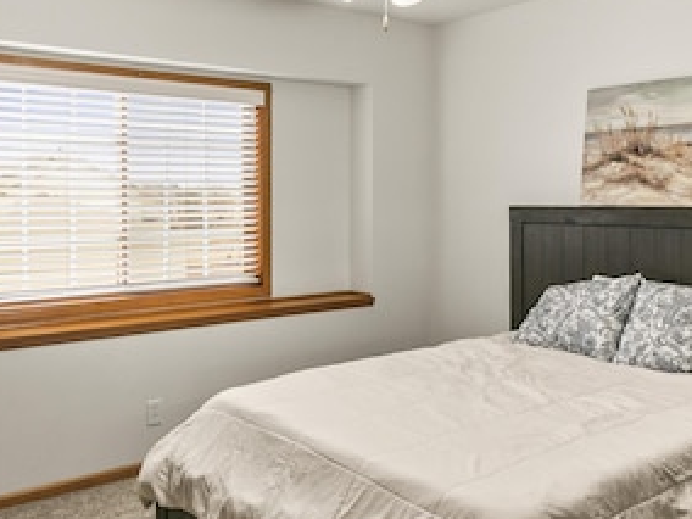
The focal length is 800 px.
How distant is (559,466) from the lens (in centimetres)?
214

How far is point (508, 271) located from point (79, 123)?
97.5 inches

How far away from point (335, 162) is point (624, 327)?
2054 mm

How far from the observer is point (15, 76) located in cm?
372

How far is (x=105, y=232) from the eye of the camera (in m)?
4.08

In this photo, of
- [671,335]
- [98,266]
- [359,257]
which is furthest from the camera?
[359,257]

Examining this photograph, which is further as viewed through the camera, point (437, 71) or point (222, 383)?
point (437, 71)

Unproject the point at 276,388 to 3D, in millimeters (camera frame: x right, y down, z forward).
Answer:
(-262, 485, 2969)

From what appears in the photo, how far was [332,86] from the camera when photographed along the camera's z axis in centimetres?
489

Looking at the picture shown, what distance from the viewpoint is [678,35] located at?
3893 mm

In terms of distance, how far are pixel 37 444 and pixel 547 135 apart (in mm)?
3062

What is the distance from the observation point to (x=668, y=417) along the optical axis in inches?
103

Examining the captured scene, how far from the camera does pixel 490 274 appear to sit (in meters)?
4.79

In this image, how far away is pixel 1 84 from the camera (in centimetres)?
369

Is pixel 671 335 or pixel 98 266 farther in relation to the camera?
pixel 98 266

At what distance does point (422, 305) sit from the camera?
5172 mm

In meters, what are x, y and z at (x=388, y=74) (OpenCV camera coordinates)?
(0.25, -1.11, 4.89)

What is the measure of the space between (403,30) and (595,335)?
2315mm

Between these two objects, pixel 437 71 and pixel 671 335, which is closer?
pixel 671 335

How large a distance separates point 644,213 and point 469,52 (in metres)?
1.56

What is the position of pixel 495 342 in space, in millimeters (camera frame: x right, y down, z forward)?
(726, 408, 3920)

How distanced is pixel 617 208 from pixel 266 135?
1.95m

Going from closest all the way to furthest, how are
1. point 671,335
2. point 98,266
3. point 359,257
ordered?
point 671,335 < point 98,266 < point 359,257
